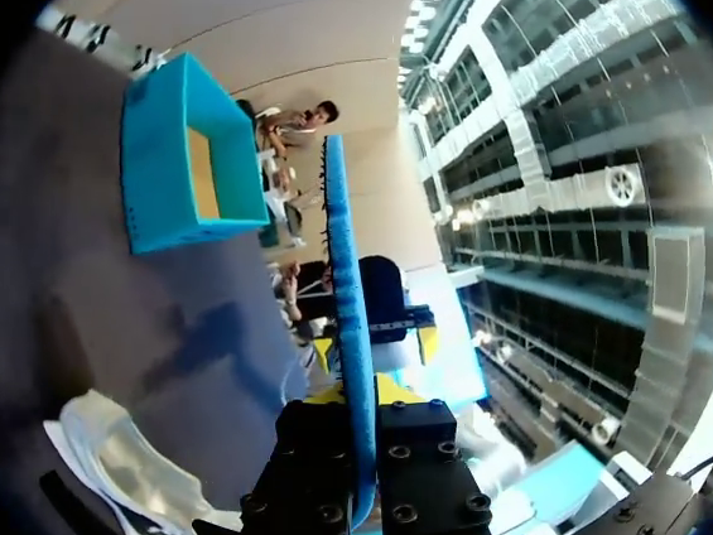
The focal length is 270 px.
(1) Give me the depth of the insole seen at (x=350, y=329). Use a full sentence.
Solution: The range from the camera to the insole seen at (x=350, y=329) is 7.4 cm.
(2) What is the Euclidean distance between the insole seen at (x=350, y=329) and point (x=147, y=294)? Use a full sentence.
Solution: The real-world distance between the insole seen at (x=350, y=329) and point (x=147, y=294) is approximately 40.9 cm.
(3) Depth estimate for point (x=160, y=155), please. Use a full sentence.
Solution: From the viewpoint of this photo, point (x=160, y=155) is 27.9 cm away.
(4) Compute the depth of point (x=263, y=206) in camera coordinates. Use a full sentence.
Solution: Along the camera's viewing axis, point (x=263, y=206) is 64.5 cm out.
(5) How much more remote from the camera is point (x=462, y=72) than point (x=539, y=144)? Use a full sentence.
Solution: The front-to-back separation from point (x=539, y=144) back to point (x=462, y=72) is 98.7 cm.
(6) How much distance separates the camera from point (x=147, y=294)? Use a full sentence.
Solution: Looking through the camera, point (x=147, y=294) is about 32.0 cm away.
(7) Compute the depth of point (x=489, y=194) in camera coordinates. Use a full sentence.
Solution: The z-distance from the camera to point (x=489, y=194) is 508.3 cm.
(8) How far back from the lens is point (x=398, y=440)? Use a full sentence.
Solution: From where the picture was taken, point (x=398, y=440) is about 6.5 cm away.
